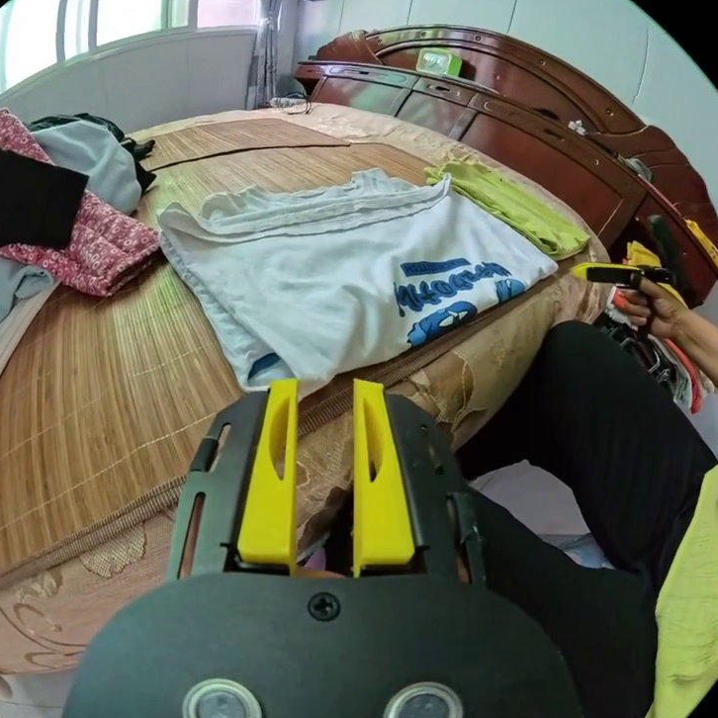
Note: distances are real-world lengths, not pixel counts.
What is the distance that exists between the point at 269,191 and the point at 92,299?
40.0 cm

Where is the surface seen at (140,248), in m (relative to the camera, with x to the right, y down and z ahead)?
(-0.301, -0.168, 0.304)

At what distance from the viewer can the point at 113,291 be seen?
26.7 centimetres

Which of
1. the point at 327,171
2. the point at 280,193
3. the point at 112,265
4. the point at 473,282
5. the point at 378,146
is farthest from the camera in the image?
the point at 378,146

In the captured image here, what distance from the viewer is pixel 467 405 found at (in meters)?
0.328

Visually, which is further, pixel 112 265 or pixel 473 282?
pixel 473 282

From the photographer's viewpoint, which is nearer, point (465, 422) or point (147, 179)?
point (465, 422)

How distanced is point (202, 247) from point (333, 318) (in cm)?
22.3

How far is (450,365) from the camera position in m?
0.312

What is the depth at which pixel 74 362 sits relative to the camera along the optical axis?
20.8cm

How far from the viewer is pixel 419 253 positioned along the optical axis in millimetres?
430

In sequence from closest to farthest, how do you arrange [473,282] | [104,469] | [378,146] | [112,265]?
[104,469]
[112,265]
[473,282]
[378,146]

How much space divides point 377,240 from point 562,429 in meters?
0.433

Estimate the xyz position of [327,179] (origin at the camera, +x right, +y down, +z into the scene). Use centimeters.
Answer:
(-6.3, -43.4, 60.0)

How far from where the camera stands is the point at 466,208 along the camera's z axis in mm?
598

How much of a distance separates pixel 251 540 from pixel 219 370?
21.6 cm

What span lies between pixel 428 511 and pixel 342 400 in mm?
181

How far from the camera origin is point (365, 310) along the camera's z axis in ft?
1.037

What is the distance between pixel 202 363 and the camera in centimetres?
24.1

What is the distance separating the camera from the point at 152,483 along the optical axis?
161mm

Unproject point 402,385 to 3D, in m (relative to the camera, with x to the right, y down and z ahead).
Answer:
(0.043, 0.025, 0.278)

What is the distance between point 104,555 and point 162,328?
0.766 feet

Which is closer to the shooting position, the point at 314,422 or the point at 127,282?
the point at 314,422
